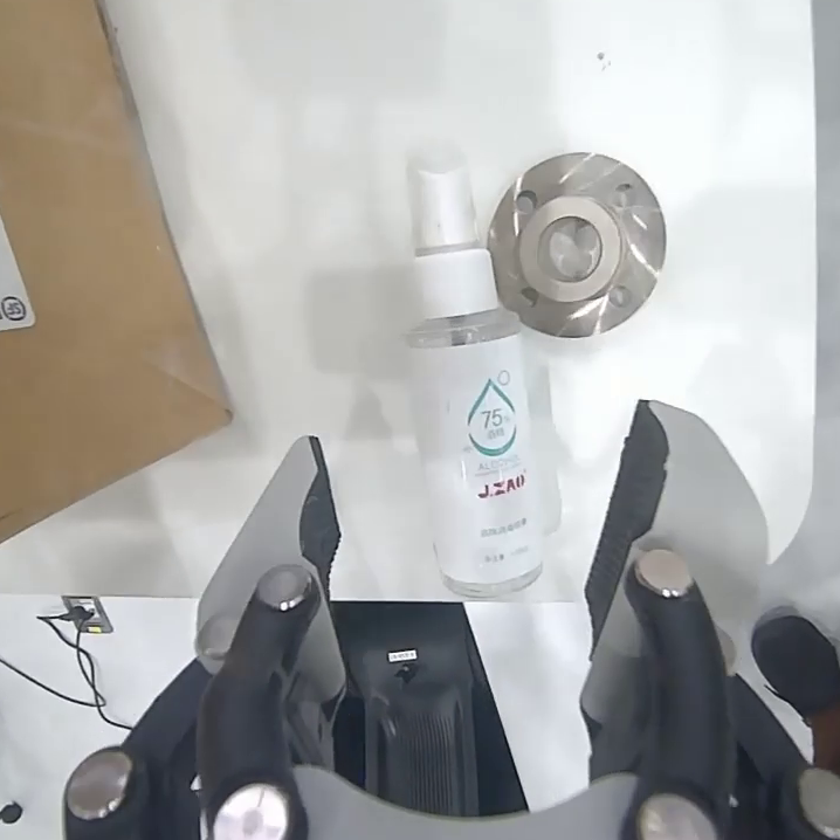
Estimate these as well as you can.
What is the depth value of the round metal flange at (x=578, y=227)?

17.1 cm

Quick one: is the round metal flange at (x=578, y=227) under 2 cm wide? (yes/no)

no

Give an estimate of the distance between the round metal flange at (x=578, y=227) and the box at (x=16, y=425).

17.2 cm

